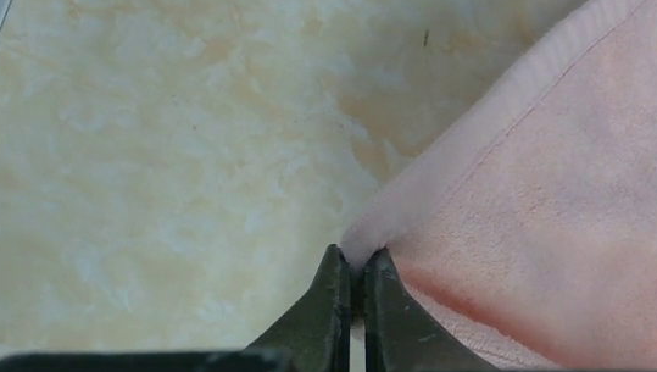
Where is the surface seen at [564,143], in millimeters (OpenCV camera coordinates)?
(114, -21, 247)

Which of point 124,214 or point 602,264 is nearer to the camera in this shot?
point 602,264

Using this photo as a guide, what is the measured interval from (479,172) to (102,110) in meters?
0.200

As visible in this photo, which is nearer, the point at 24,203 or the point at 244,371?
the point at 244,371

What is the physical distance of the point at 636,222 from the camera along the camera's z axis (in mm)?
247

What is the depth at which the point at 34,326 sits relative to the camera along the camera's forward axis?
0.991ft

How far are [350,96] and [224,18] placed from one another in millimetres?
78

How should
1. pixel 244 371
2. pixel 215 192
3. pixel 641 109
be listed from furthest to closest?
pixel 215 192 → pixel 641 109 → pixel 244 371

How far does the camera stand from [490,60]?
263 millimetres

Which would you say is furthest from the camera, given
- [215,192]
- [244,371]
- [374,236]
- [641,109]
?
[215,192]

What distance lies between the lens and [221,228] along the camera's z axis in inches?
11.24

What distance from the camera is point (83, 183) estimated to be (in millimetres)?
293

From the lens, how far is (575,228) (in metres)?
0.248

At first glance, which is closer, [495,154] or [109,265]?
[495,154]

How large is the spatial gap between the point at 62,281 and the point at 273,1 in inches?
7.51

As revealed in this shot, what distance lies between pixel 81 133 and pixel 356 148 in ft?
0.490

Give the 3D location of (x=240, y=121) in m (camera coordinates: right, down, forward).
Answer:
(-0.046, -0.034, 0.281)

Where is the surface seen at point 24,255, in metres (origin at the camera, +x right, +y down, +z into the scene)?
(-0.168, 0.039, 0.300)

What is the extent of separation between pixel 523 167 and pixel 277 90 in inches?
5.13

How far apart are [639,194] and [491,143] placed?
7.8 centimetres

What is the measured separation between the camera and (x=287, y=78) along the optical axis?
0.909ft

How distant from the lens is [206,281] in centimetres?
28.8

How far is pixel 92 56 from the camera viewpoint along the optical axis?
289mm
